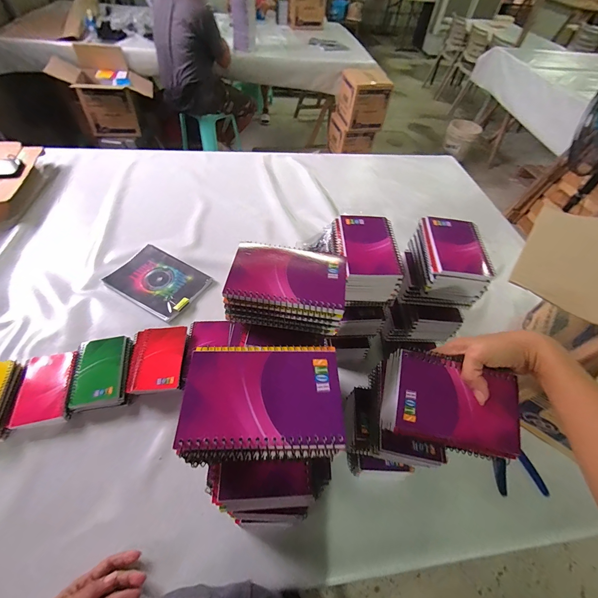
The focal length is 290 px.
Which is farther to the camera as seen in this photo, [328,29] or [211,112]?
[328,29]

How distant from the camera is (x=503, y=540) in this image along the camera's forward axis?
1.581 ft

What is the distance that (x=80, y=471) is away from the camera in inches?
19.18

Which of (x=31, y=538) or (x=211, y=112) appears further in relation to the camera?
(x=211, y=112)

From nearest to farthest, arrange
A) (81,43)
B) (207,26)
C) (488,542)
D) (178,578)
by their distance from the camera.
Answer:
(178,578), (488,542), (207,26), (81,43)

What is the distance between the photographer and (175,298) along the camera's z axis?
70.3 centimetres

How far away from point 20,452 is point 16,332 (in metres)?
0.255

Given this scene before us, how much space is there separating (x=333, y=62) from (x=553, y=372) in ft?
7.602

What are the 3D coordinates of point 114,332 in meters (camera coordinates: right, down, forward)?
(-0.414, 0.074, 0.659)

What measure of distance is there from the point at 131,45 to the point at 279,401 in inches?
90.38

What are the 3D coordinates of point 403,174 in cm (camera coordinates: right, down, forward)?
(40.6, -48.4, 112.7)

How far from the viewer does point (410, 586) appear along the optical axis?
3.353 feet

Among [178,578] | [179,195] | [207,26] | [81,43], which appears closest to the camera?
[178,578]

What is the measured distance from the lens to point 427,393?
315 millimetres

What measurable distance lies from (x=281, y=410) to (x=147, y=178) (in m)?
0.987

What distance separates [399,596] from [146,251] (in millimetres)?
1379

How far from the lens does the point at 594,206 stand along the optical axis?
1640mm

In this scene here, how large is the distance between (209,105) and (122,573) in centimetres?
205.1

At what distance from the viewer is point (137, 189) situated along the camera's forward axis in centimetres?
91.4

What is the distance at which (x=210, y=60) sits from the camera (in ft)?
4.981

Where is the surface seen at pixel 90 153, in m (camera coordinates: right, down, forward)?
(-0.712, -0.498, 0.993)

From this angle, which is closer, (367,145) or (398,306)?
(398,306)

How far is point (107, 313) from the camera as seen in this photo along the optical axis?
0.666m
